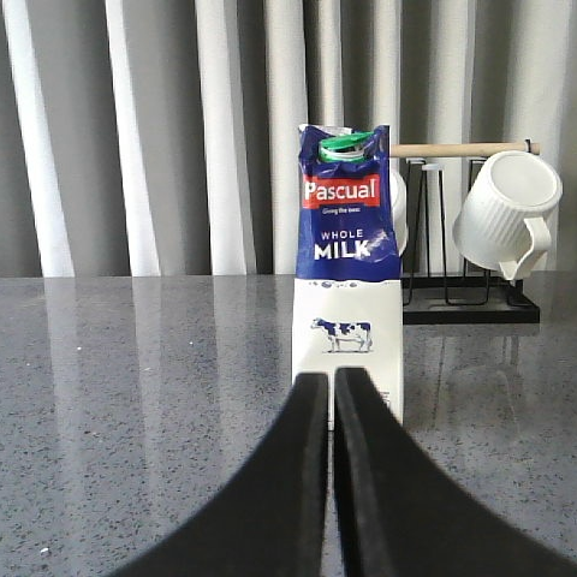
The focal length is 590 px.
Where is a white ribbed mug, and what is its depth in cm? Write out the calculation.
Position in the image: (500, 227)
Endpoints: (485, 267), (540, 159)
Apparent size = √((540 − 485)² + (267 − 159)²) = 121 px
Real size ≈ 11.7 cm
Depth = focal length × real size / apparent size = 590 × 11.7 / 121 = 57.0 cm
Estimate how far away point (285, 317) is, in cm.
61.7
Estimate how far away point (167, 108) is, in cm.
74.6
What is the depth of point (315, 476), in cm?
7.9
